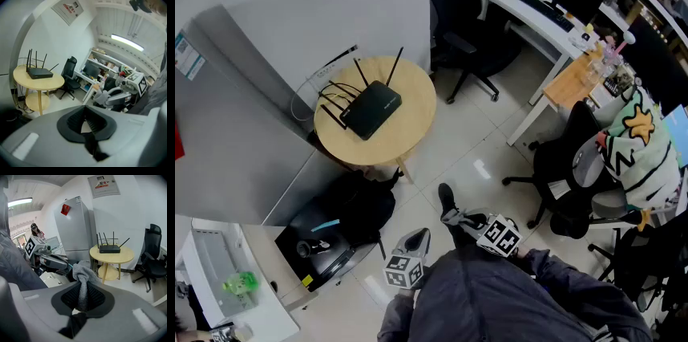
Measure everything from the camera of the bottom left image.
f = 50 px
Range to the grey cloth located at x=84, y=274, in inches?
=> Estimated at 4.3 inches.
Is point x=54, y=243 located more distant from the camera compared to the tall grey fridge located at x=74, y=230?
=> Yes
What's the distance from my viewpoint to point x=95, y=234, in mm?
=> It's 1095 millimetres away.
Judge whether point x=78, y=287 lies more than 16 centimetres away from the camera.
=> No
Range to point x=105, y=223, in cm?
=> Looks like 71.0 centimetres.
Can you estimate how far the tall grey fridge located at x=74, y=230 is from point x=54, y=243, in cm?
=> roughly 57.3 centimetres
